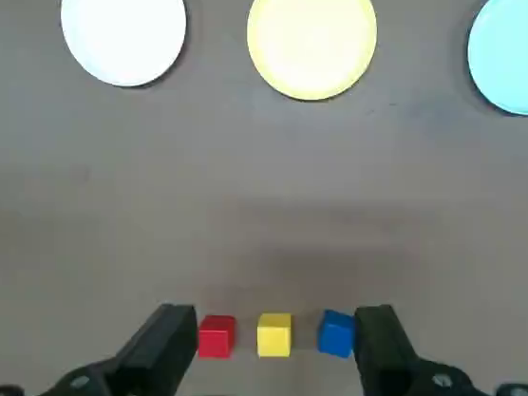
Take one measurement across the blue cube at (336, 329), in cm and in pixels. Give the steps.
Real size ≈ 6.3 cm
Edge pixels: (332, 354), (340, 313)
Apparent size = sqrt((340 - 332)^2 + (354 - 313)^2) = 42 px
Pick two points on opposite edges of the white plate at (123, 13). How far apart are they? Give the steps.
Real size ≈ 18.5 cm
Edge pixels: (62, 26), (185, 26)
Apparent size = 185 - 62 = 123 px
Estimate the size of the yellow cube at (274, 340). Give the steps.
Real size ≈ 6.4 cm
Edge pixels: (274, 313), (274, 356)
Apparent size = 356 - 313 = 43 px
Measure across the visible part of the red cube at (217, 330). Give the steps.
Real size ≈ 6.4 cm
Edge pixels: (216, 357), (218, 315)
Apparent size = sqrt((218 - 216)^2 + (357 - 315)^2) = 42 px
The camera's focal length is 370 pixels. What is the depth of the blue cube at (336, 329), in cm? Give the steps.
Distance = focal length * real size / apparent size = 370 * 6.3 / 42 = 55.5 cm
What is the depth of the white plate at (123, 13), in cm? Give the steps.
Distance = focal length * real size / apparent size = 370 * 18.5 / 123 = 55.7 cm
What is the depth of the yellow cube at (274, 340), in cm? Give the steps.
Distance = focal length * real size / apparent size = 370 * 6.4 / 43 = 55.1 cm
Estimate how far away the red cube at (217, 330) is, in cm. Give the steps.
Distance = focal length * real size / apparent size = 370 * 6.4 / 42 = 56.4 cm
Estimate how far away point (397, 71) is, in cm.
53.8
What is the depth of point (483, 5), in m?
0.52
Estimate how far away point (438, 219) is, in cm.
57.1
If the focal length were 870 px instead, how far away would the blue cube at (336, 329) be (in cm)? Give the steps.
Distance = focal length * real size / apparent size = 870 * 6.3 / 42 = 130.5 cm
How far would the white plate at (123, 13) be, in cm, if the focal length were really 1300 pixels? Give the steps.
Distance = focal length * real size / apparent size = 1300 * 18.5 / 123 = 195.5 cm
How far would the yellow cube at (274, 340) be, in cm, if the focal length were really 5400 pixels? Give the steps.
Distance = focal length * real size / apparent size = 5400 * 6.4 / 43 = 803.7 cm
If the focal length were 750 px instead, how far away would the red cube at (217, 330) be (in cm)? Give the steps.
Distance = focal length * real size / apparent size = 750 * 6.4 / 42 = 114.3 cm
